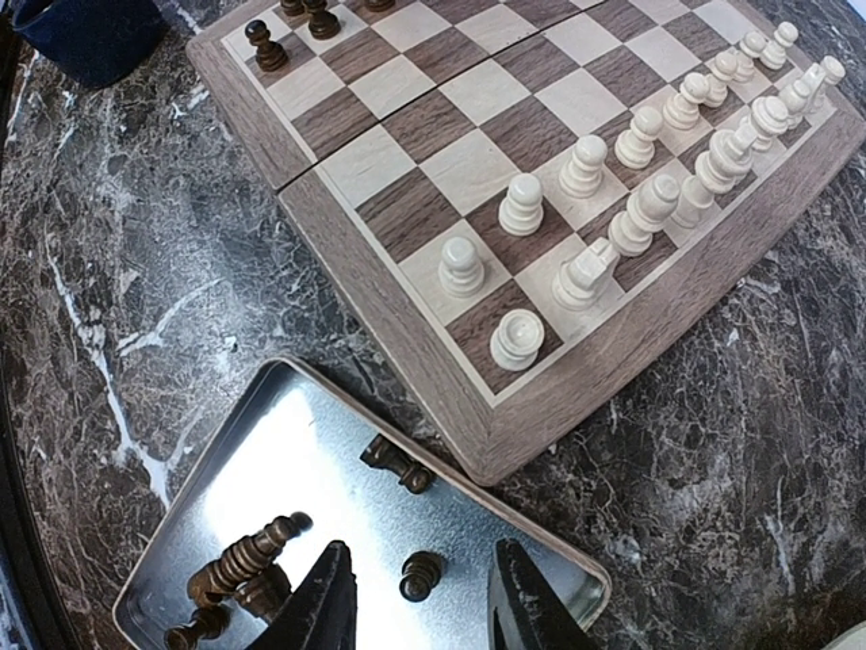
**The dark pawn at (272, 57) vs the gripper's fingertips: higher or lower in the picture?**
The dark pawn at (272, 57) is higher in the picture.

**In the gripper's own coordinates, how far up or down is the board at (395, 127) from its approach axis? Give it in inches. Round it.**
The TCP, moving up or down in the gripper's own frame to center on the board at (395, 127), needs to go 3 in up.

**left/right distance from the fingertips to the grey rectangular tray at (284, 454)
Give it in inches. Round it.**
About 2 in to the left, I think.

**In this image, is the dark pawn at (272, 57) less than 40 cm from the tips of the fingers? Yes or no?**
Yes.

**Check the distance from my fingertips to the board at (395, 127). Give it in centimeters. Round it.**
Roughly 16 cm.

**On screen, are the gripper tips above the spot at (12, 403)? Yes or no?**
No.

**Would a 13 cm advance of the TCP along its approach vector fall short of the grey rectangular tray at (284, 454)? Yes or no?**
No.

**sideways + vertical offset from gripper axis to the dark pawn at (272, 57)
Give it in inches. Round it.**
The gripper should go 3 in to the left and 5 in up.

